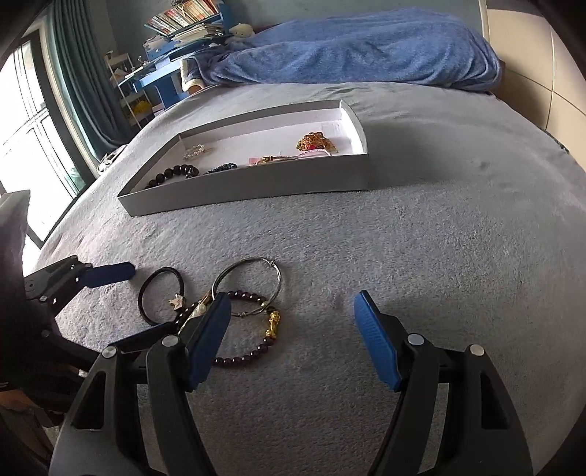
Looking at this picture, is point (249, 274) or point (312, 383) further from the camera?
point (249, 274)

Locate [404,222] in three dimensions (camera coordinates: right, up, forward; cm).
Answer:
(8.8, 1.3, 15.8)

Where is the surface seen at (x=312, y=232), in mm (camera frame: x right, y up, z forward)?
(17, 6, 169)

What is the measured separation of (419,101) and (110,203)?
2.169 ft

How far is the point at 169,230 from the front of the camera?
0.203 meters

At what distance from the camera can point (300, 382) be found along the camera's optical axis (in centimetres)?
10.0

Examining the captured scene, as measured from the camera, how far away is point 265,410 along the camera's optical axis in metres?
0.091

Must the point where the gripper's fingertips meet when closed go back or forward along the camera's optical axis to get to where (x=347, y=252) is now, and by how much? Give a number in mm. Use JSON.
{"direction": "forward", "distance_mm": 22}

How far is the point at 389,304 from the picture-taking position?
120 millimetres

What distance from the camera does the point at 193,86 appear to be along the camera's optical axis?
0.780 m

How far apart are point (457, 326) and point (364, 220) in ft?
0.342

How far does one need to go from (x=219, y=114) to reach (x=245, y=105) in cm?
7.1

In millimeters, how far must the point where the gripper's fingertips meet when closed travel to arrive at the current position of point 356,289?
40

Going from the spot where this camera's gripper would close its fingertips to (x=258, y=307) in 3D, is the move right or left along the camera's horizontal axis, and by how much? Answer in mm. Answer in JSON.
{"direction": "left", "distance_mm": 21}

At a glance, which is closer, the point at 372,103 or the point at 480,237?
the point at 480,237

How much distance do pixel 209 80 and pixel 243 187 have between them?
920mm

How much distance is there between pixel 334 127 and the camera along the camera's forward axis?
0.289 m

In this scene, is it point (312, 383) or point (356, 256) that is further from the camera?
point (356, 256)

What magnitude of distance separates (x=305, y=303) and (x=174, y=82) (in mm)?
2151

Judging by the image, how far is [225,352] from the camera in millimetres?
118

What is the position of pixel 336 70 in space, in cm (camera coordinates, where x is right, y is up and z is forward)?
(17.1, 63.0, 64.8)

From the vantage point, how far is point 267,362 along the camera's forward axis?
0.110 m

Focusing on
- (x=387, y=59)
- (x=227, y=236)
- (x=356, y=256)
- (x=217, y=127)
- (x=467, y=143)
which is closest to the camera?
(x=356, y=256)

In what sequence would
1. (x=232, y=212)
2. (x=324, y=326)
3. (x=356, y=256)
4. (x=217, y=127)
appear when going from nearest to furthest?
(x=324, y=326) → (x=356, y=256) → (x=232, y=212) → (x=217, y=127)

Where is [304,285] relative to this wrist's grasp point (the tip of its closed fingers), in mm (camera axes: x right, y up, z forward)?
(8, 8, 12)

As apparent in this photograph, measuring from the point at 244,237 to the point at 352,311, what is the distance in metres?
0.101

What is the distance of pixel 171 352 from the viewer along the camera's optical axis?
0.212 feet
